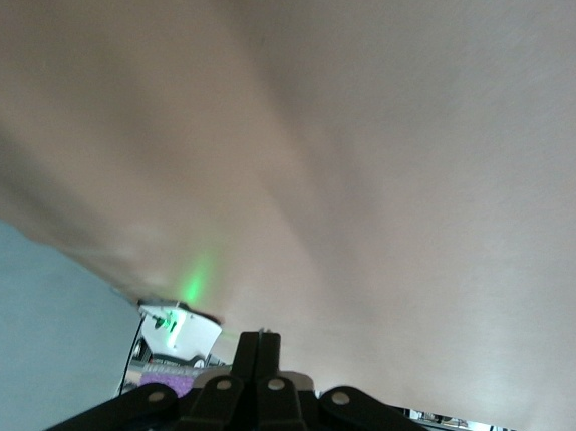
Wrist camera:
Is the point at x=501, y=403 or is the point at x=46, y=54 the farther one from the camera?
The farther one is the point at x=501, y=403.

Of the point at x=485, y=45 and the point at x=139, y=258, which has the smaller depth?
The point at x=485, y=45 is in front.

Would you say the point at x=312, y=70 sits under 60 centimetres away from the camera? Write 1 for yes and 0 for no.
1

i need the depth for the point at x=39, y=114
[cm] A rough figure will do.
Looks like 42 centimetres.

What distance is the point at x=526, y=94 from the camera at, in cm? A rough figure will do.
Its depth is about 27 centimetres.

